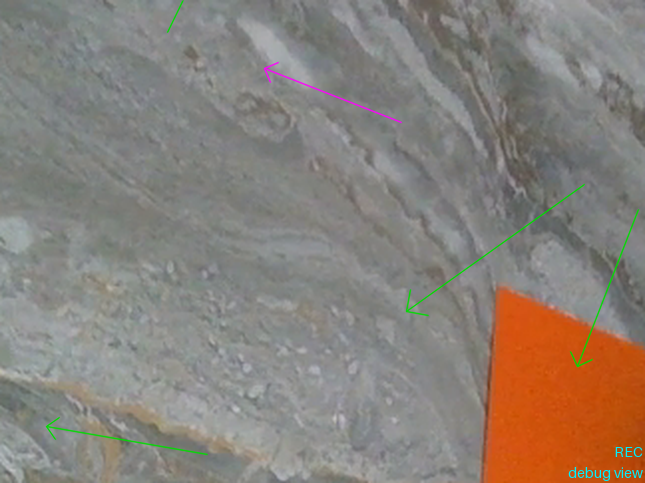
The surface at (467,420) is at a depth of twenty-nine centimetres.
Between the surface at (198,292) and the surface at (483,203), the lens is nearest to the surface at (198,292).
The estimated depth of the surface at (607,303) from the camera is thirty-five centimetres.
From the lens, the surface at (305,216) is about twenty-seven centimetres away.
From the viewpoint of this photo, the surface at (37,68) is twenty-three centimetres away.
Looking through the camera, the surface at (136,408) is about twenty-two centimetres away.
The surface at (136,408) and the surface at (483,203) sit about seventeen centimetres from each other.
